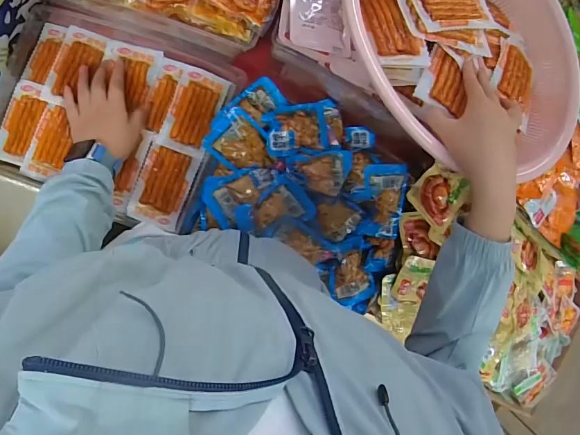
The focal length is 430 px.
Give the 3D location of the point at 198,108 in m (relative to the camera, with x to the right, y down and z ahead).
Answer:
(-0.116, -0.151, 0.566)

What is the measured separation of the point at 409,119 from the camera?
16.11 inches

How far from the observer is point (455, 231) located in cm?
40.9

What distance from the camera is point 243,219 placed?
21.43 inches

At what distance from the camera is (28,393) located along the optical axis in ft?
0.46

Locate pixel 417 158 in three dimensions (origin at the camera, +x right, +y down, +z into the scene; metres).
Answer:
(0.211, -0.099, 0.670)

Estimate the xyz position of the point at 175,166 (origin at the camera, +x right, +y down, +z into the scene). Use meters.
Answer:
(-0.152, -0.071, 0.568)

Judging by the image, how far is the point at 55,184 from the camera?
0.43 meters

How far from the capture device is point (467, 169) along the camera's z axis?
0.39m

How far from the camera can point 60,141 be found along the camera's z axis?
513mm

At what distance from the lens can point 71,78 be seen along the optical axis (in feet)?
1.69

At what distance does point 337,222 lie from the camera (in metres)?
0.57
